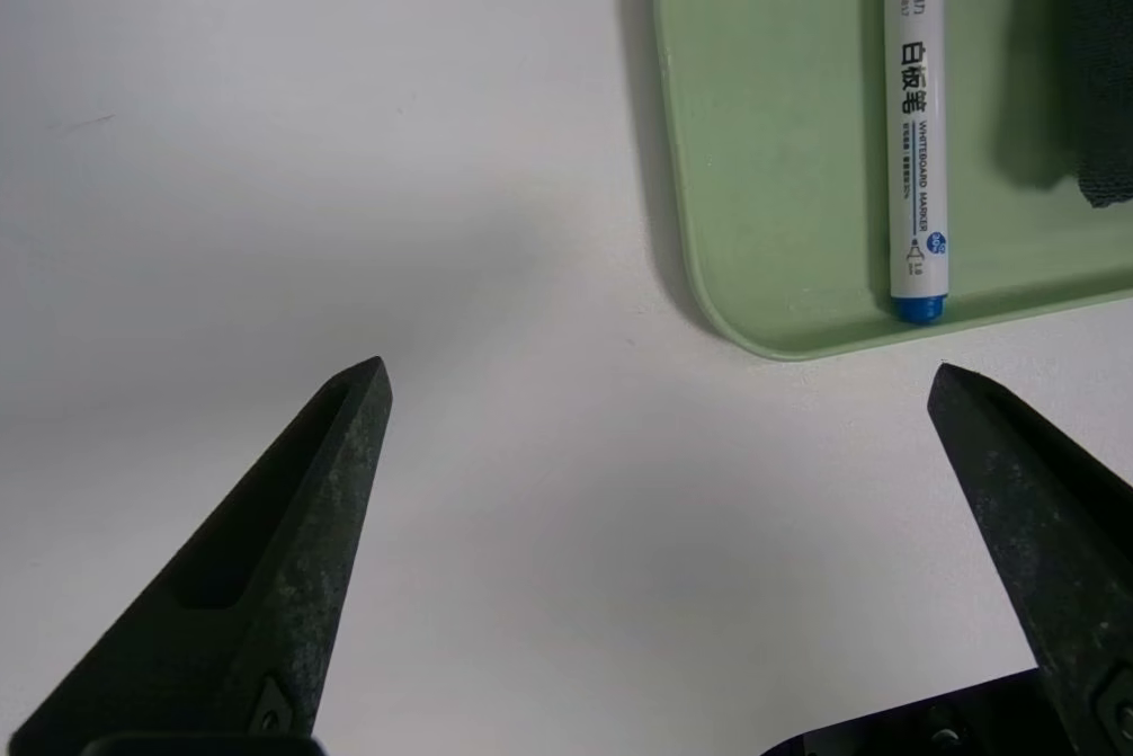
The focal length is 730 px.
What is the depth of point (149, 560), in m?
0.208
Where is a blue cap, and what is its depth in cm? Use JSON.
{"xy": [921, 311], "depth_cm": 21.9}
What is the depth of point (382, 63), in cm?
19.2
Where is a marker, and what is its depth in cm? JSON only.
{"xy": [911, 125], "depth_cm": 20.6}
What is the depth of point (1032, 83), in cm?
22.4
